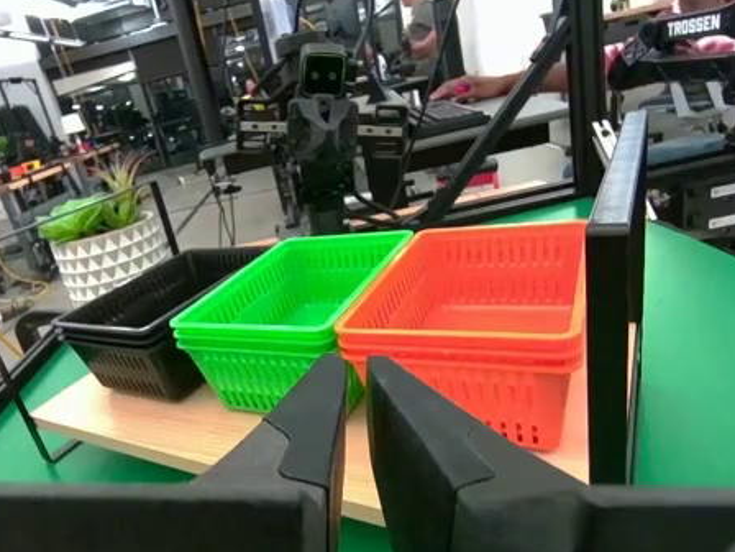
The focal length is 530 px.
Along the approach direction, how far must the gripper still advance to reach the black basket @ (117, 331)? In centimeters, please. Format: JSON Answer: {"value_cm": 24.6}
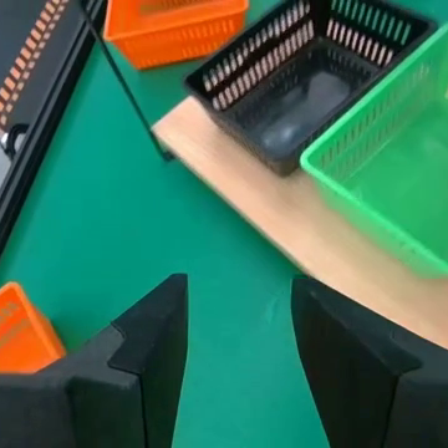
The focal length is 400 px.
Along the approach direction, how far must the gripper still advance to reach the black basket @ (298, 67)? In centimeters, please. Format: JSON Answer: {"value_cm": 29.2}
